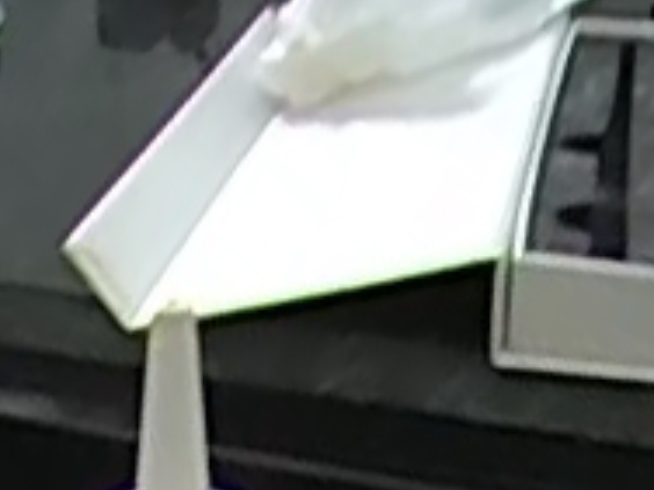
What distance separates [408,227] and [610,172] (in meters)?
0.07

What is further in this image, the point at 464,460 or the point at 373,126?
the point at 373,126

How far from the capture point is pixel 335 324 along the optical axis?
44.5 centimetres

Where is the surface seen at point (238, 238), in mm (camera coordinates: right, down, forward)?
(-22, -2, 476)

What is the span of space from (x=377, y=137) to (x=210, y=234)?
6.5cm

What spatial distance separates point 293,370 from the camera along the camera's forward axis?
451 mm

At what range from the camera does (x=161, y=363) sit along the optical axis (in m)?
0.26

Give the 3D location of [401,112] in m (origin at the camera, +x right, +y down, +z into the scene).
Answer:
(0.021, -0.037, 0.537)

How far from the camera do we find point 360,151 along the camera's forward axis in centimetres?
51.4

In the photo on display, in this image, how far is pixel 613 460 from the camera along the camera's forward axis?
422 mm

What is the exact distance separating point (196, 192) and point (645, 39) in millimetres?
173

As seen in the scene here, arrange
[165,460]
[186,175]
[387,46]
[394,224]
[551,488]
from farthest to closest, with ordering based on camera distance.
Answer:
[387,46] > [186,175] > [394,224] > [551,488] > [165,460]

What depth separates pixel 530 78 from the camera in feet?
1.80

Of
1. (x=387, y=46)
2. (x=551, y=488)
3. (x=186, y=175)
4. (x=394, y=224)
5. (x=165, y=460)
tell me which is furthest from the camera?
(x=387, y=46)

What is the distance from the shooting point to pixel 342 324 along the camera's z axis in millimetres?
444

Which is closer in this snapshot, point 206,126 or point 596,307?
point 596,307

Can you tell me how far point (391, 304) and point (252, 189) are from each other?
0.263 ft

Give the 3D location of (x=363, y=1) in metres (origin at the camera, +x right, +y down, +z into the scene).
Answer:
(0.010, -0.069, 0.550)

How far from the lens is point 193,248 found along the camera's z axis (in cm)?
47.4

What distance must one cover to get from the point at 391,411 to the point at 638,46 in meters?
0.20

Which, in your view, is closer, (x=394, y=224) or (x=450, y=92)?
(x=394, y=224)

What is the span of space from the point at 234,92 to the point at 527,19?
0.09m

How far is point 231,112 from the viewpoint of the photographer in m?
0.56
